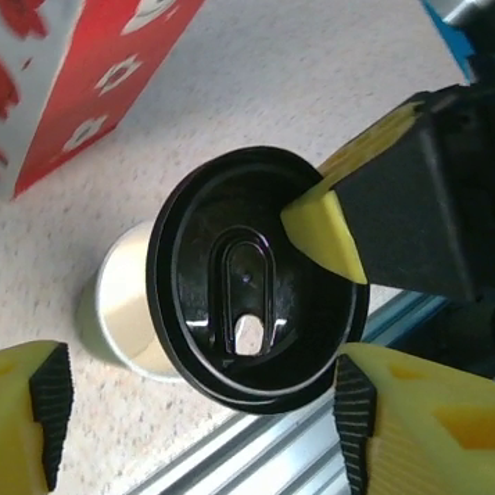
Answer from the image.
The sideways correction needed to align the end effector with the lid is 2.0 cm right.
Along the gripper's pointing direction, the lid lies ahead of the fingertips by 9.3 cm.
